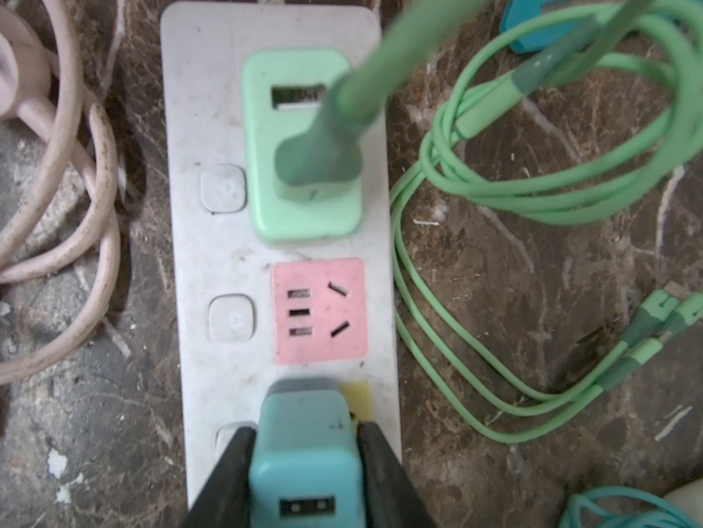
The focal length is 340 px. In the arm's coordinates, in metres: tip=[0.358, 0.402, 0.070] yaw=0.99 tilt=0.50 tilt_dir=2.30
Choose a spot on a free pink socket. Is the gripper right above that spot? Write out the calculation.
Free pink socket: pixel (320, 311)
Spot straight below the gripper: (302, 442)
Gap right in the image ≈ 0.010 m
Gap up in the image ≈ 0.030 m
Image right, in the arm's axes = (cos(yaw), sin(yaw)) = (cos(0.99), sin(0.99)) = (0.549, 0.836)
Image up, in the arm's axes = (-sin(yaw), cos(yaw)) = (-0.836, 0.549)
Move = gap right × image right + gap up × image up = 0.010 × (0.549, 0.836) + 0.030 × (-0.836, 0.549) = (-0.020, 0.025) m
Goal = tip + move = (0.358, 0.402) + (-0.020, 0.025) = (0.338, 0.427) m
Length of the move = √((-0.020)² + 0.025²) = 0.032 m
Lined up (within 0.02 m)? 0.032 ≥ 0.02, so no
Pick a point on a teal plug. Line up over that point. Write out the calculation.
Teal plug: pixel (305, 472)
Spot straight below the gripper: (302, 442)
Gap right in the image ≈ -0.001 m
Gap up in the image ≈ 0.004 m
Image right, in the arm's axes = (cos(yaw), sin(yaw)) = (cos(0.99), sin(0.99)) = (0.549, 0.836)
Image up, in the arm's axes = (-sin(yaw), cos(yaw)) = (-0.836, 0.549)
Move = gap right × image right + gap up × image up = -0.001 × (0.549, 0.836) + 0.004 × (-0.836, 0.549) = (-0.004, 0.001) m
Goal = tip + move = (0.358, 0.402) + (-0.004, 0.001) = (0.354, 0.403) m
Length of the move = √((-0.004)² + 0.001²) = 0.004 m
Lined up to begin with (within 0.02 m)? 0.004 < 0.02, so yes
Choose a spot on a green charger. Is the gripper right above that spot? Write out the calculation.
Green charger: pixel (295, 203)
Spot straight below the gripper: (302, 442)
Gap right in the image ≈ -0.004 m
Gap up in the image ≈ 0.059 m
Image right, in the arm's axes = (cos(yaw), sin(yaw)) = (cos(0.99), sin(0.99)) = (0.549, 0.836)
Image up, in the arm's axes = (-sin(yaw), cos(yaw)) = (-0.836, 0.549)
Move = gap right × image right + gap up × image up = -0.004 × (0.549, 0.836) + 0.059 × (-0.836, 0.549) = (-0.052, 0.029) m
Goal = tip + move = (0.358, 0.402) + (-0.052, 0.029) = (0.306, 0.431) m
Length of the move = √((-0.052)² + 0.029²) = 0.060 m
Lined up (within 0.02 m)? 0.060 ≥ 0.02, so no
